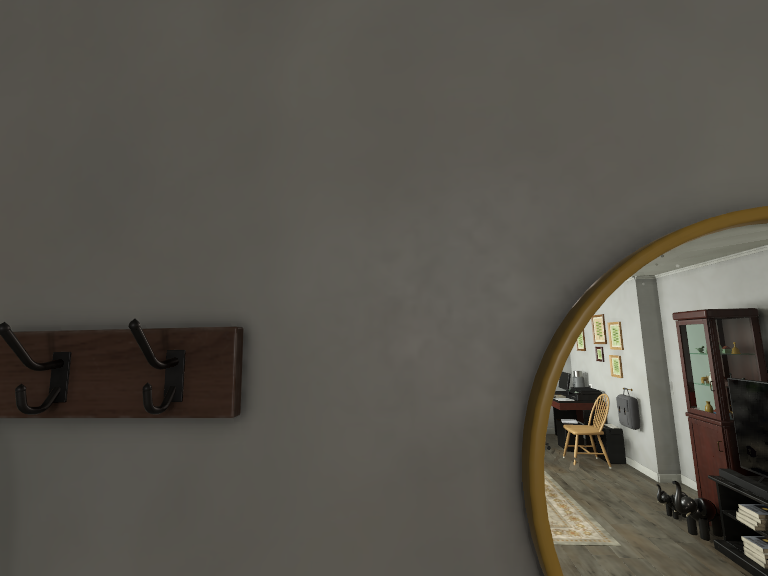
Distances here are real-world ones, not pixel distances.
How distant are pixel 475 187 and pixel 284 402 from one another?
13.00 inches

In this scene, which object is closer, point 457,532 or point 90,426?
point 457,532

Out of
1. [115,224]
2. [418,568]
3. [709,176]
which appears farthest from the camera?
[115,224]

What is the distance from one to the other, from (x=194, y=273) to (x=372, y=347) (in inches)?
9.28

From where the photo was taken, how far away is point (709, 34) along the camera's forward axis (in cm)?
42.4

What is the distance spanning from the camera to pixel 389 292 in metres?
0.416

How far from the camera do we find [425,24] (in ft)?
1.508

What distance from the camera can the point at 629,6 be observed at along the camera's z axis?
17.24 inches

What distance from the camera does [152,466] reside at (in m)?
0.413

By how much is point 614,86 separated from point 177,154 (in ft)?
1.776

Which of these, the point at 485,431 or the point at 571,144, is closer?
the point at 485,431

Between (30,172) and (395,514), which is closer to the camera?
(395,514)

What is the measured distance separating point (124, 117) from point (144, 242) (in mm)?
178

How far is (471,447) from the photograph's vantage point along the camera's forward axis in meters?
0.385

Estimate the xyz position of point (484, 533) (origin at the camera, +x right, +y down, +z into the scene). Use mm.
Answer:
(103, 252, 372)

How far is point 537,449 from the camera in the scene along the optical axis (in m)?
0.353

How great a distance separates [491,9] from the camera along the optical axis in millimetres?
454

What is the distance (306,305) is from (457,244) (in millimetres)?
188

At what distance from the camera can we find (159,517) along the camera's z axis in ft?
1.326

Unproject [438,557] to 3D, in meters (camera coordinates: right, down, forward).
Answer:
(0.056, 0.277, 0.373)

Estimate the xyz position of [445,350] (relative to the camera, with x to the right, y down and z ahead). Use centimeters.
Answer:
(6.8, 6.9, 40.1)

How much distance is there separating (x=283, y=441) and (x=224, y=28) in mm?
535

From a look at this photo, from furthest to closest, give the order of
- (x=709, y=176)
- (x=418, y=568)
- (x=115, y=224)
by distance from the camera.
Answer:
(x=115, y=224) → (x=709, y=176) → (x=418, y=568)
